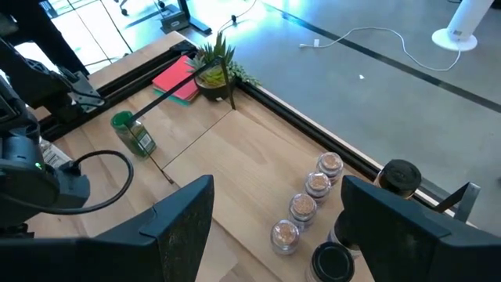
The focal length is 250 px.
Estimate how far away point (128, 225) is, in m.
0.063
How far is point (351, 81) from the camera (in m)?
1.797
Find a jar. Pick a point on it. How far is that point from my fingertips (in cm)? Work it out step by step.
Where the fingertips would meet: pixel (280, 185), depth ≈ 10.9 cm
Jar: pixel (135, 136), depth ≈ 50.0 cm
Forward = object depth - fingertip depth = 50.0 - 10.9 = 39.1 cm
Right of the fingertips ≈ -25.0 cm
Down from the fingertips ≈ -3.0 cm
Straight-line distance = sqrt(forward^2 + right^2 + down^2) = sqrt(39.1^2 + (-25.0)^2 + (-3.0)^2) = 46.5 cm
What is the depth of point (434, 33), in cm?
202.5
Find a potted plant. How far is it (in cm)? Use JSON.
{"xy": [209, 81], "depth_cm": 58.6}
